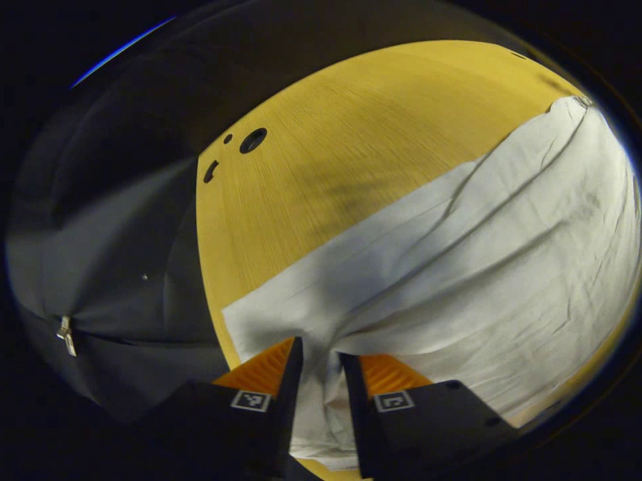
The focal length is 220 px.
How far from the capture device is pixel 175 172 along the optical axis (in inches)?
16.04

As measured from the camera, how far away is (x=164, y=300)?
1.301ft

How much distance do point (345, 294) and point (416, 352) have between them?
0.070m

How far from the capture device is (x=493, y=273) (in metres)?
0.106

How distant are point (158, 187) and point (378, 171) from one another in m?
0.493

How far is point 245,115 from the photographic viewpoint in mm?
369

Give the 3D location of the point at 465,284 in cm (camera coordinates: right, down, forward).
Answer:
(9.4, 3.3, 11.4)

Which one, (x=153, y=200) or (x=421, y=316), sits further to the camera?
(x=153, y=200)

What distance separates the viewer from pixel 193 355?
37.5 centimetres

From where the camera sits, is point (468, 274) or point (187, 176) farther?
point (187, 176)

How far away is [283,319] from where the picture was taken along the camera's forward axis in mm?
166

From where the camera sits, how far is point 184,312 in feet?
1.368

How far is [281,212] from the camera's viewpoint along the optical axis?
0.726 ft

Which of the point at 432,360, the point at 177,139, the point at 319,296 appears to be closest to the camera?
the point at 432,360

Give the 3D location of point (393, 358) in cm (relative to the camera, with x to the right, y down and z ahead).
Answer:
(4.3, 8.0, 10.4)

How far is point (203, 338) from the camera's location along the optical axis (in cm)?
41.8

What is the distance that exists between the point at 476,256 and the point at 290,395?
14.2 centimetres

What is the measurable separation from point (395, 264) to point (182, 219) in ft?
1.665

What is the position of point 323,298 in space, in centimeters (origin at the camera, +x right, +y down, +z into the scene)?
(0.2, 5.0, 15.8)

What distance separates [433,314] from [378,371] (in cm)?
5.3

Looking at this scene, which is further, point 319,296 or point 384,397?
point 319,296

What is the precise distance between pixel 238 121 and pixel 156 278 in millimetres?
455

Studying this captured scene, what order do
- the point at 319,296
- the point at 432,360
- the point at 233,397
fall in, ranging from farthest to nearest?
the point at 319,296, the point at 432,360, the point at 233,397
